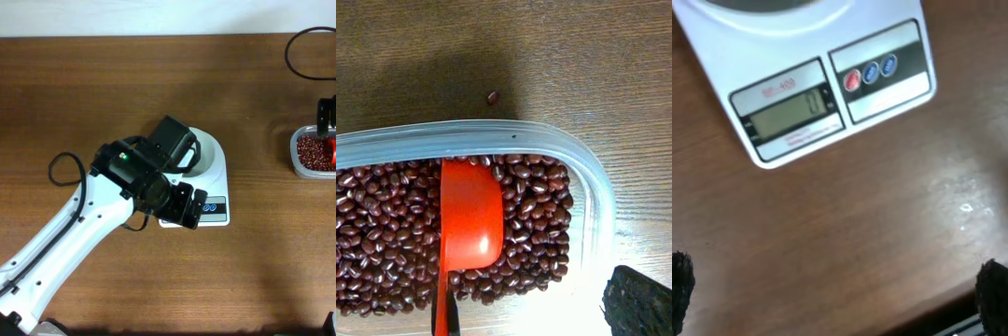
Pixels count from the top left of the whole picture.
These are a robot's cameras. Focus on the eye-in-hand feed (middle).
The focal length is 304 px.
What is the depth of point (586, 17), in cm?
16.5
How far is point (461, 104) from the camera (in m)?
0.180
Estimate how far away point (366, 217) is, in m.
0.151
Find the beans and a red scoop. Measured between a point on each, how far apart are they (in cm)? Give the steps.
Beans: pixel (357, 232), depth ≈ 15.2 cm
Red scoop: pixel (470, 224), depth ≈ 13.4 cm
Offset in the image plane ≈ 5.7 cm
Depth offset = 15.2 - 13.4 = 1.8 cm
Straight-line distance = sqrt(offset in the image plane^2 + depth offset^2) = sqrt(5.7^2 + 1.8^2) = 6.0 cm
